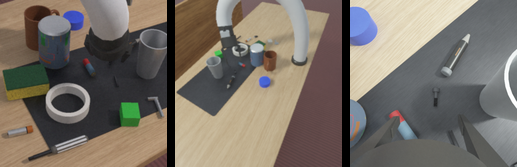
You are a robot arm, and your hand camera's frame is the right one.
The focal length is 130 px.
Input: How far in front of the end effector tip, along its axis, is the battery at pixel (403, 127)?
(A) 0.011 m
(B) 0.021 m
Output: B
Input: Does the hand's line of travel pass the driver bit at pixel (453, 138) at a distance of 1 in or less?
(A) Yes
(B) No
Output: B
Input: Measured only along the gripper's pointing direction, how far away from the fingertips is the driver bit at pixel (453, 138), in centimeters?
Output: 1.9 cm
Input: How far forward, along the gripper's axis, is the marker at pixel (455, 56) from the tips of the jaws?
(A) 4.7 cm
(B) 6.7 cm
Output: B
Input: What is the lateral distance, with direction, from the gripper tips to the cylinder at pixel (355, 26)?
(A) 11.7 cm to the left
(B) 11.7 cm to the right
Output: A
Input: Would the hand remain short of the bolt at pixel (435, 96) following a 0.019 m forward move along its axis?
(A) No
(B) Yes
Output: B
